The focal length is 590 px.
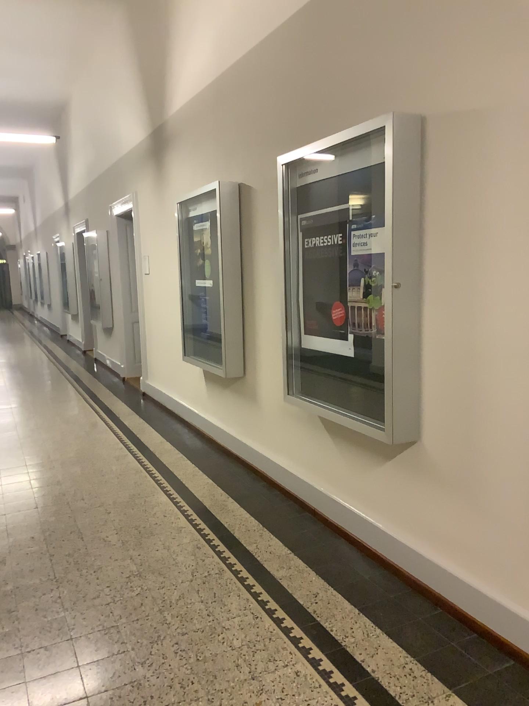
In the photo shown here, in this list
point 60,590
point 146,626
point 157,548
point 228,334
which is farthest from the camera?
point 228,334

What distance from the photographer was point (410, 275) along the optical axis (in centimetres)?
264

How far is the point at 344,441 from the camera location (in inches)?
133

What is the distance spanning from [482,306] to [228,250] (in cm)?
253

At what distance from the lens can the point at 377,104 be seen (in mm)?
2836

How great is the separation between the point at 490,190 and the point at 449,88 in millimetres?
498

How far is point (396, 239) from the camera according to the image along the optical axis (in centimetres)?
262

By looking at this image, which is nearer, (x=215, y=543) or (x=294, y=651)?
(x=294, y=651)

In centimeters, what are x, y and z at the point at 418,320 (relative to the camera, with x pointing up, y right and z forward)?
(12, 71, 269)

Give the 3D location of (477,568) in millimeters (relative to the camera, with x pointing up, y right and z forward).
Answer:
(-941, 901, 2477)

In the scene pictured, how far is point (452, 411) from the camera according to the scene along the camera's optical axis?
2574 millimetres

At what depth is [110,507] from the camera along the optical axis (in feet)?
12.7

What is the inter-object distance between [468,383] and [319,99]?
1828 millimetres

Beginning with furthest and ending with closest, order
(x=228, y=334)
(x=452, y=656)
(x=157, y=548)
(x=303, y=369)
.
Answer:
(x=228, y=334)
(x=303, y=369)
(x=157, y=548)
(x=452, y=656)

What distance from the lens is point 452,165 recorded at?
2428 millimetres

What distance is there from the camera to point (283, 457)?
159 inches

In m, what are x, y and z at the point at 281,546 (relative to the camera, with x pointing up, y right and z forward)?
(-1.13, 0.10, 3.29)

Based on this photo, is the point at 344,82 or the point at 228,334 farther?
the point at 228,334

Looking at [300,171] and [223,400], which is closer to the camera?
[300,171]

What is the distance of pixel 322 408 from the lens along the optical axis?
11.3ft

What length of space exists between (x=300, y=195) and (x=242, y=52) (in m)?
1.48

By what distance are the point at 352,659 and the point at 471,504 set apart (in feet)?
2.60

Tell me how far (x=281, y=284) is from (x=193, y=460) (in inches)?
76.5
